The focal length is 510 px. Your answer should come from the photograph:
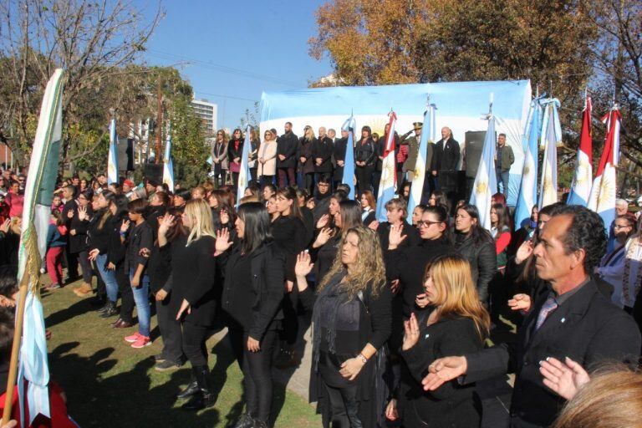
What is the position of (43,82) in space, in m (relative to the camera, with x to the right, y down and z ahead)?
(-7.96, -3.77, 14.67)

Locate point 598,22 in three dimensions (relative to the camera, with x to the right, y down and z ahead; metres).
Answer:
(9.74, -6.72, 17.94)

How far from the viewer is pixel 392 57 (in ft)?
89.1

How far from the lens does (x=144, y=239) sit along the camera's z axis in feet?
21.4

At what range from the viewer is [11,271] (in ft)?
13.8

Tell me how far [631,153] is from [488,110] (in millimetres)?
15360

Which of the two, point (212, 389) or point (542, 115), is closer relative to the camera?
point (212, 389)

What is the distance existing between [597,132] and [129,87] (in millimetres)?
18960

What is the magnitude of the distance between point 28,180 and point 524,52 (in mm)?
19275

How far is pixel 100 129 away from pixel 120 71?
1370 cm

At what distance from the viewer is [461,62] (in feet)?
65.0

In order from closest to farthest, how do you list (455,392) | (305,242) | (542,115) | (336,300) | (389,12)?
(455,392), (336,300), (305,242), (542,115), (389,12)

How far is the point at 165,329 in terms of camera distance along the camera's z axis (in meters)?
5.89

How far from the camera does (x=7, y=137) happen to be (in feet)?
67.1

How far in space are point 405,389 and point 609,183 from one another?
213 inches

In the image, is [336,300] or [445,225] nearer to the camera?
[336,300]

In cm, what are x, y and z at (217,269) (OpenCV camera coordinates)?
(-107, 57, 530)

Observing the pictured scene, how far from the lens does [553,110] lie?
908 centimetres

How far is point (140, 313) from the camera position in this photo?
6512 millimetres

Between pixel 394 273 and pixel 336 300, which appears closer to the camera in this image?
pixel 336 300

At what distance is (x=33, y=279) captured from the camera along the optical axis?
2303mm

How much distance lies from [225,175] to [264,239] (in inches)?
499

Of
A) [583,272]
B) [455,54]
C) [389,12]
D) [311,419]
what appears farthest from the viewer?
[389,12]
